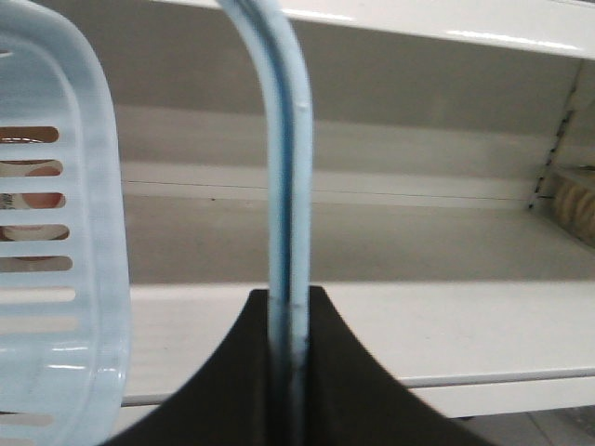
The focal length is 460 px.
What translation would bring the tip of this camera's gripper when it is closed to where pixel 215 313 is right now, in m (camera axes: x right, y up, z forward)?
(-0.069, -0.074, 0.321)

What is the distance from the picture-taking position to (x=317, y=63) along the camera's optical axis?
0.599 metres

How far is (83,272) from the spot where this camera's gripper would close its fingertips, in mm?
164

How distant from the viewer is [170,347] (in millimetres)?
397

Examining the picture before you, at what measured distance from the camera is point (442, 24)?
25.0 cm

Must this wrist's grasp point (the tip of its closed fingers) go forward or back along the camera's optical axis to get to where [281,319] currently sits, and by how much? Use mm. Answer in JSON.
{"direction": "back", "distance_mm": 28}

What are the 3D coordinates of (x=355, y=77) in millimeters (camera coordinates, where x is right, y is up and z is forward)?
(92, 171, 615)

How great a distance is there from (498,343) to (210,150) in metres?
0.414

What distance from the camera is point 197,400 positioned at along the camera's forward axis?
0.069 metres

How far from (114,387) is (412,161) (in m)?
0.545

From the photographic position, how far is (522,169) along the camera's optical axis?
2.404 feet

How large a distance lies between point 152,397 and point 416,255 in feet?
1.197

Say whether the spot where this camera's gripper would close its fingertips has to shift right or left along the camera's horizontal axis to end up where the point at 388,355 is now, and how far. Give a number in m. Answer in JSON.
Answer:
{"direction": "right", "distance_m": 0.091}

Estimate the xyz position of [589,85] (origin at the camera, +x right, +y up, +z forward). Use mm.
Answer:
(448, 178, 684)

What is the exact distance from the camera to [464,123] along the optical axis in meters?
0.677

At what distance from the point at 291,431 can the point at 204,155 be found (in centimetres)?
56.9

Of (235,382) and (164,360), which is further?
(164,360)

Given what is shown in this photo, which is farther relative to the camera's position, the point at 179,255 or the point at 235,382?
the point at 179,255

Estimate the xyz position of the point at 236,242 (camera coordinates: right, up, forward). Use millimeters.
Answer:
(-62, -46, 564)

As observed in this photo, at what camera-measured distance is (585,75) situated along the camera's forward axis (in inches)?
26.63

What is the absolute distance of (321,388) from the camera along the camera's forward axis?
8.5 cm

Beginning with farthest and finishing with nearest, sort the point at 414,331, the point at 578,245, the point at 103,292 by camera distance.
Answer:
the point at 578,245 → the point at 414,331 → the point at 103,292

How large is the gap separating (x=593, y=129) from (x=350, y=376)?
0.807 meters

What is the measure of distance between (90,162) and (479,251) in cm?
53.0

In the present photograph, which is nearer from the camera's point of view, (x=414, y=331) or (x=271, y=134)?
(x=271, y=134)

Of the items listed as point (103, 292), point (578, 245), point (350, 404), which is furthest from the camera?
point (578, 245)

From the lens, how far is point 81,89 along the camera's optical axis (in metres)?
0.210
